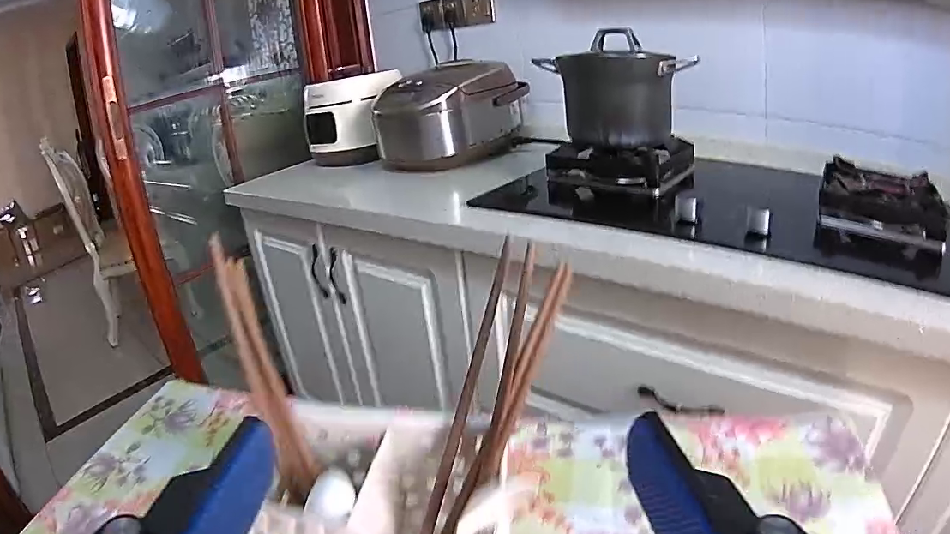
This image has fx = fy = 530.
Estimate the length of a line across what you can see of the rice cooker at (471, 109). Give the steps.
Physical size ≈ 35.0 cm
Endpoints: (375, 135), (525, 95)
Size in pixels = √((525 - 375)² + (135 - 95)²) = 155 px
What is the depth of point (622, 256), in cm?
61.1
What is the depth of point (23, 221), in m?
4.194
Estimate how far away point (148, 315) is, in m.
2.661
